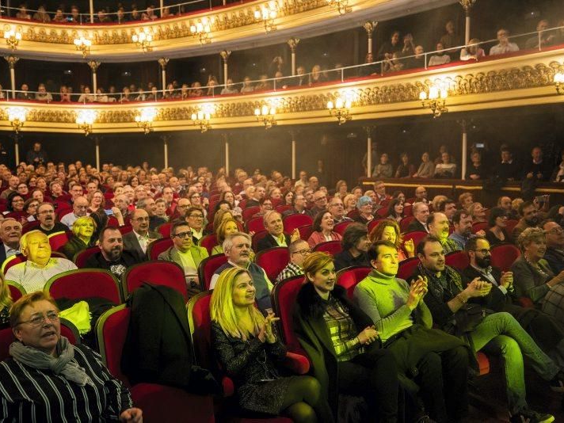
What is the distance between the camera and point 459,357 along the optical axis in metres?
3.25

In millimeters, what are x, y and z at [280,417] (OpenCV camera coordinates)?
(-6, 1027, 2670)

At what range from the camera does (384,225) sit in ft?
14.2

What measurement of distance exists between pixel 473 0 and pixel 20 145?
58.5 ft

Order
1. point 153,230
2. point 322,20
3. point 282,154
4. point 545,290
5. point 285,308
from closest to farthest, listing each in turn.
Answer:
point 285,308
point 545,290
point 153,230
point 322,20
point 282,154

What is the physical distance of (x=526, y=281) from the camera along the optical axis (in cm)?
419

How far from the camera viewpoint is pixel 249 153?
20693 mm

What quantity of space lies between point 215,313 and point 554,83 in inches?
405

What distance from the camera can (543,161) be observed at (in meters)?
11.2

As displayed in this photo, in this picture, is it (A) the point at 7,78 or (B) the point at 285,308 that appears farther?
(A) the point at 7,78

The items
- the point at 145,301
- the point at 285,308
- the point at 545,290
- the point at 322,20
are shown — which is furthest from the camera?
the point at 322,20

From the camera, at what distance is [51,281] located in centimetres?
331

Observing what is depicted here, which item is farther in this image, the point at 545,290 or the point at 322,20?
the point at 322,20

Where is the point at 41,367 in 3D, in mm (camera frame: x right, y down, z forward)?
(-995, 648, 2238)

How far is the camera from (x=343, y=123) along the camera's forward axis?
15483 millimetres

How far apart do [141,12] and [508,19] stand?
47.1 ft

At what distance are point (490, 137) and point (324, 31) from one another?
6.61 m

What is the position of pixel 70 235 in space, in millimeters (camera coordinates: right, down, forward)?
(-2285, 261, 5824)

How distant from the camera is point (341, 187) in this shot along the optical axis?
1119 cm

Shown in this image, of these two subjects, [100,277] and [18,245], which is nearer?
[100,277]

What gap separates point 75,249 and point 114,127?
1773cm

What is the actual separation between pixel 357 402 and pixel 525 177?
9.20 metres

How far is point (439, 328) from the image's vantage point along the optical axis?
368 cm
